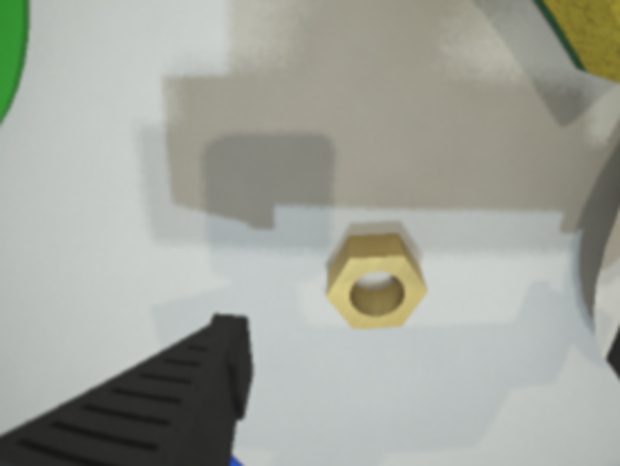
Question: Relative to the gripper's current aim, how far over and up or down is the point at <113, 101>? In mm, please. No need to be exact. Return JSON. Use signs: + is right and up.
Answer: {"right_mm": -91, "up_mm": 48}

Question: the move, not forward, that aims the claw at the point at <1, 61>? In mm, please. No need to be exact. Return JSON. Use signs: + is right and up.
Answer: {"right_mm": -130, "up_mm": 65}

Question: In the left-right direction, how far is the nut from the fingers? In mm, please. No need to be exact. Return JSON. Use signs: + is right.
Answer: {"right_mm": -13}

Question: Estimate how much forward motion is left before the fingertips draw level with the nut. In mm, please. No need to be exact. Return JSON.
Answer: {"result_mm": 40}

